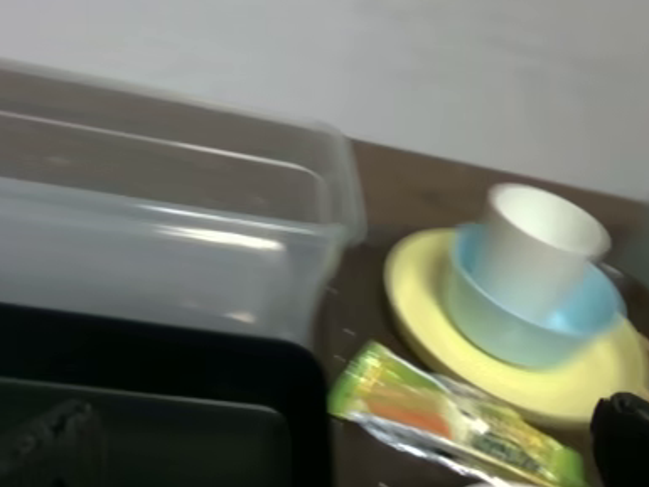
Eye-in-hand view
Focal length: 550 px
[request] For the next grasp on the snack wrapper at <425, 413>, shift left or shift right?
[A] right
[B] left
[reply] A
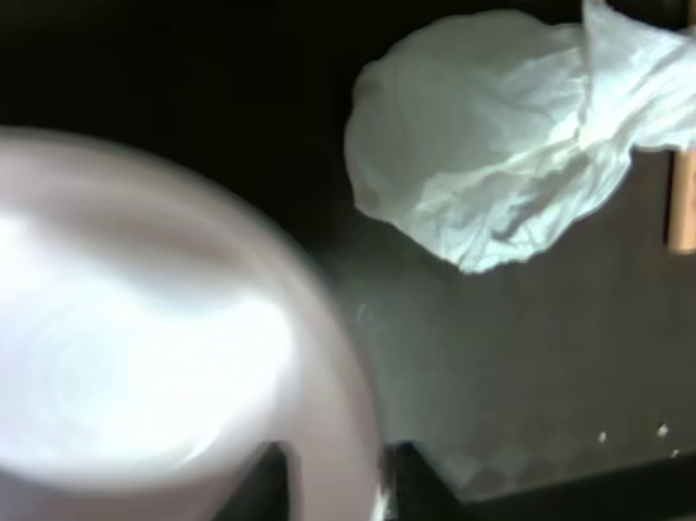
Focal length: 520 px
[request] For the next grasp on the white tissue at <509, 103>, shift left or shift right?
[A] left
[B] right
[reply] B
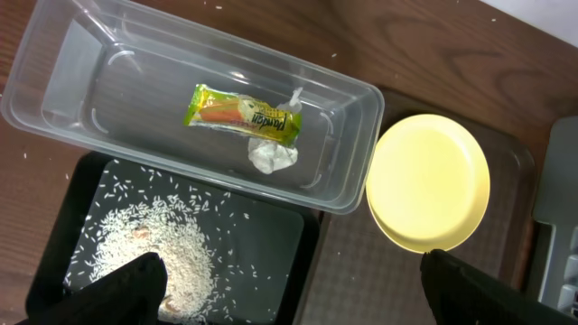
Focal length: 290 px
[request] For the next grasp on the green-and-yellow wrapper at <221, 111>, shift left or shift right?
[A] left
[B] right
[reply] A
